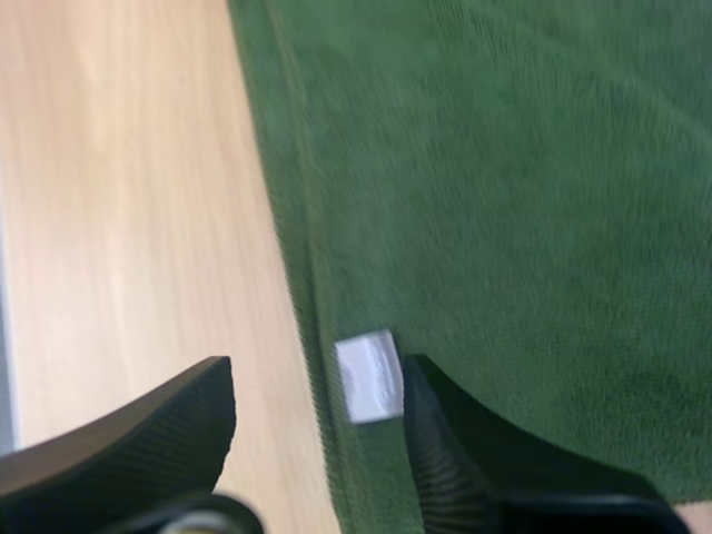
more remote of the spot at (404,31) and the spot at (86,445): the spot at (404,31)
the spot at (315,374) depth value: 205 mm
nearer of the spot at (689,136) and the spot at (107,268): the spot at (689,136)
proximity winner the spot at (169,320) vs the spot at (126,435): the spot at (126,435)
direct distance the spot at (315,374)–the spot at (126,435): 136 mm
